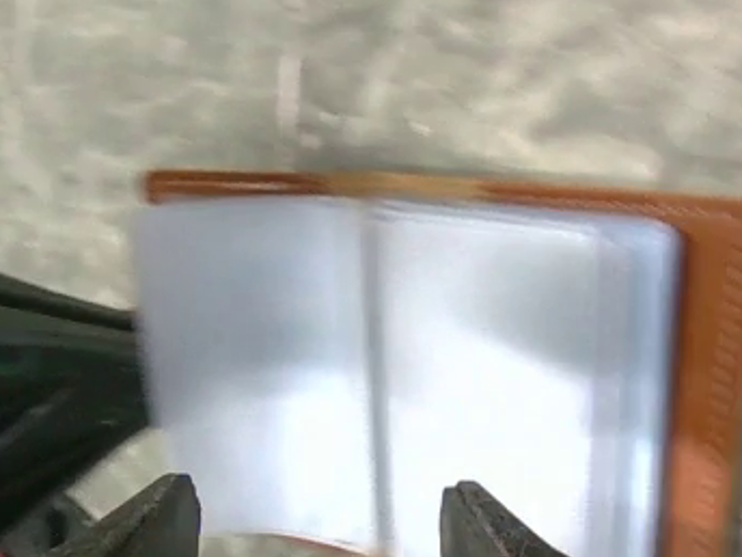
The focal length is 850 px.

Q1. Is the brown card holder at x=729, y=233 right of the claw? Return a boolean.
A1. True

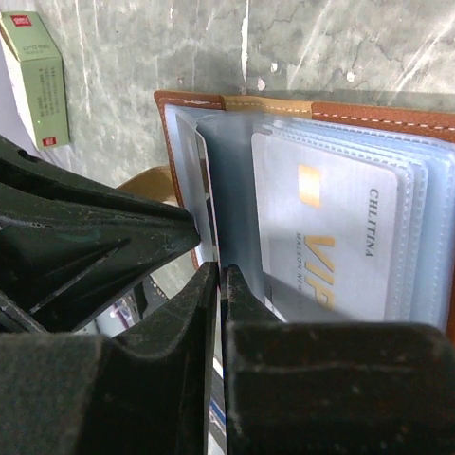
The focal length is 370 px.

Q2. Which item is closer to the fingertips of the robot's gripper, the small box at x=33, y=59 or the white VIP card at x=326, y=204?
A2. The white VIP card.

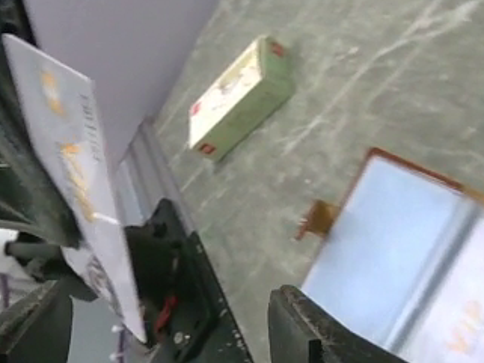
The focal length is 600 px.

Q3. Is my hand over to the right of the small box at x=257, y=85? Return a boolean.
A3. False

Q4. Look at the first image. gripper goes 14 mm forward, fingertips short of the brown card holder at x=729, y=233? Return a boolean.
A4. True

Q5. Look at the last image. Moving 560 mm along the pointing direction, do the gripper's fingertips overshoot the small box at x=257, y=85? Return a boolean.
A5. True

